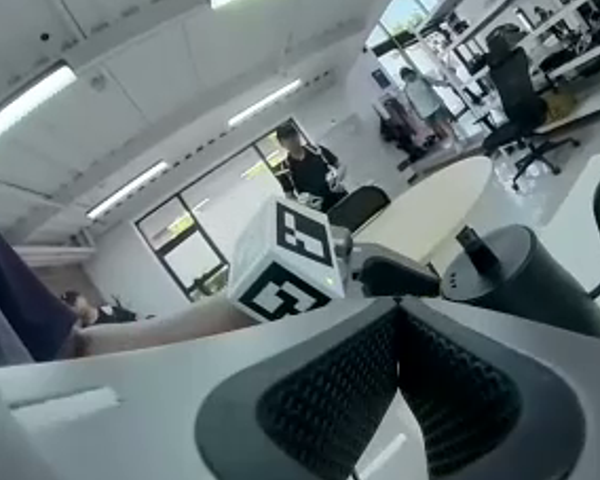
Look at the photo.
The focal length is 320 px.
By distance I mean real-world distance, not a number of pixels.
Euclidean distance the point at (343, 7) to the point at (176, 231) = 13.5 feet
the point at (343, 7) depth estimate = 11.2 feet
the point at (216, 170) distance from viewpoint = 16.8 feet
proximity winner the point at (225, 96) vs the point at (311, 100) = the point at (225, 96)
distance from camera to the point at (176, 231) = 17.1 feet
